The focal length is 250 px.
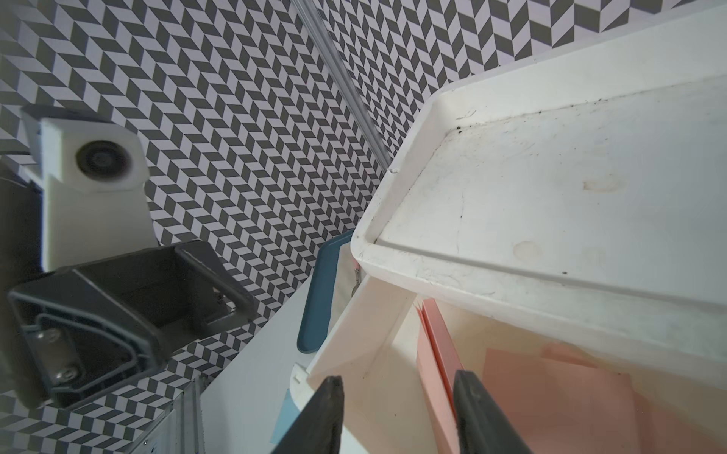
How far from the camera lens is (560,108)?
20.5 centimetres

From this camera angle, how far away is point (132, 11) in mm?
404

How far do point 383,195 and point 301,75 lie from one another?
0.508 meters

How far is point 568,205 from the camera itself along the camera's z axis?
0.475ft

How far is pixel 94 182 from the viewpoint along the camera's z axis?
14.4cm

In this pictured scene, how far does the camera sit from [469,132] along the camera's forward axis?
25.1 centimetres

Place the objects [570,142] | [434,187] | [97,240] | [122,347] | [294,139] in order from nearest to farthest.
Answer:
1. [122,347]
2. [97,240]
3. [570,142]
4. [434,187]
5. [294,139]

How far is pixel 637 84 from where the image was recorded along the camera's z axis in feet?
0.565

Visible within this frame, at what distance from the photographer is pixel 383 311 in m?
0.229

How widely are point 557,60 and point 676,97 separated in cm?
7.4

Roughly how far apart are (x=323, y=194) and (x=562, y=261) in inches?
24.70

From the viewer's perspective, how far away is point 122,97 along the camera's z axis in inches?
16.63

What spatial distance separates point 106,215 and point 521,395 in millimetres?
271

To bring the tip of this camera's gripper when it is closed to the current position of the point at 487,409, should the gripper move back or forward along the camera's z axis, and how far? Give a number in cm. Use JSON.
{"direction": "back", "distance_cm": 2.5}

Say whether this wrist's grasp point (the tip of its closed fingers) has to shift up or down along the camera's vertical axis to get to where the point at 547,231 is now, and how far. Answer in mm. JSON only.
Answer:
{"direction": "up", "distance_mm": 54}

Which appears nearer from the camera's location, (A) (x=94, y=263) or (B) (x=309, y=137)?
(A) (x=94, y=263)

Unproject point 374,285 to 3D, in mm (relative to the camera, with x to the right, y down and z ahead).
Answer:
(-7, 39, 219)

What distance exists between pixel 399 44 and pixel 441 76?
101mm

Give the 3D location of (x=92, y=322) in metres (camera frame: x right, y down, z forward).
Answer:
(-0.138, 0.037, 0.120)

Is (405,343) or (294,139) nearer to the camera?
(405,343)

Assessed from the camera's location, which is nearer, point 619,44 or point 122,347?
point 122,347

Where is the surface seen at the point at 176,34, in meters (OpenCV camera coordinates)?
(-0.359, -0.329, 0.439)

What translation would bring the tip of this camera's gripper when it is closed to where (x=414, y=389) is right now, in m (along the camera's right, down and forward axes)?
(0.024, 0.062, 0.106)

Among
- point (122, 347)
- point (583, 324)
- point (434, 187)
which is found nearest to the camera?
point (583, 324)

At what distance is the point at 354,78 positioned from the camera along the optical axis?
61.9 cm

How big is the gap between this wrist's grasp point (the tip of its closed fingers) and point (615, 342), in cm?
8.8

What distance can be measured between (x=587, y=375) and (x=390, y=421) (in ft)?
0.443
